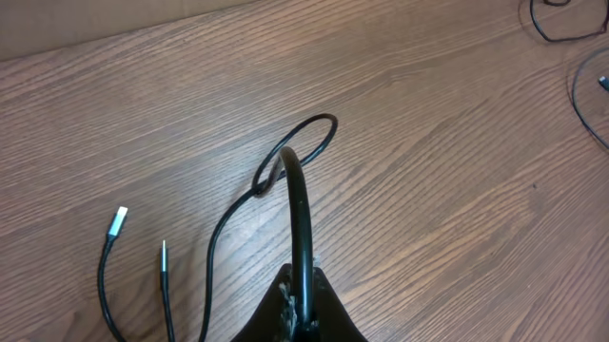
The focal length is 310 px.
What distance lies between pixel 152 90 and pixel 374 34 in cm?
31.4

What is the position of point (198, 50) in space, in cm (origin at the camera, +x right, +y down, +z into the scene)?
(-12.9, -14.5, 36.9)

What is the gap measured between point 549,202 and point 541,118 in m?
0.15

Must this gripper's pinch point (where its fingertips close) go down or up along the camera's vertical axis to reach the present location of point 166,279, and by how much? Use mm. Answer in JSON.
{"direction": "down", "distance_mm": 73}

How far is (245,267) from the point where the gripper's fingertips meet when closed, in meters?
0.25

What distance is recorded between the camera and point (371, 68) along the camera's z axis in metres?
0.44

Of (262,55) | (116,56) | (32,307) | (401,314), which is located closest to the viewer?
(32,307)

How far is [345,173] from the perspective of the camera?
1.274 feet

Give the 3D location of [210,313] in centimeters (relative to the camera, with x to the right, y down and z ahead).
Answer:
(-9.5, 14.3, 30.9)

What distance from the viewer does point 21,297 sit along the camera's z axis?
27.0 centimetres

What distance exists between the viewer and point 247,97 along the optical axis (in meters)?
0.37

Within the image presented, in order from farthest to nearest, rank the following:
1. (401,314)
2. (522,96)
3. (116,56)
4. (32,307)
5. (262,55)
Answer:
(522,96), (262,55), (401,314), (116,56), (32,307)

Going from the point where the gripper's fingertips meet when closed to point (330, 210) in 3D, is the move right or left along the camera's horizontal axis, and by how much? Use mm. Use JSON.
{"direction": "right", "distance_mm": 31}

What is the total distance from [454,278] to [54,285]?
43.9cm

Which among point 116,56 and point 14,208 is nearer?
point 14,208

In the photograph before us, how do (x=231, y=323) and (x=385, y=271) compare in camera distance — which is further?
(x=385, y=271)

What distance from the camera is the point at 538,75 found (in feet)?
1.77

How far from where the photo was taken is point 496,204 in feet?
1.46

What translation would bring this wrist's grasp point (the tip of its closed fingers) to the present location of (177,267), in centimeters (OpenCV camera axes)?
(-12.8, 6.3, 21.5)

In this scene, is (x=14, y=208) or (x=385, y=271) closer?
(x=14, y=208)

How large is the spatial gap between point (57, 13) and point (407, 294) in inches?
18.75

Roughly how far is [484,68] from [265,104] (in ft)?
1.23

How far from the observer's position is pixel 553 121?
20.60 inches

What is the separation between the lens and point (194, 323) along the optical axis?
0.30 m

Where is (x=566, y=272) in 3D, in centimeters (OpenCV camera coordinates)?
(38.8, 15.0, 45.5)

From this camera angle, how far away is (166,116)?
341 mm

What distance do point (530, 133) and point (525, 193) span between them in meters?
0.10
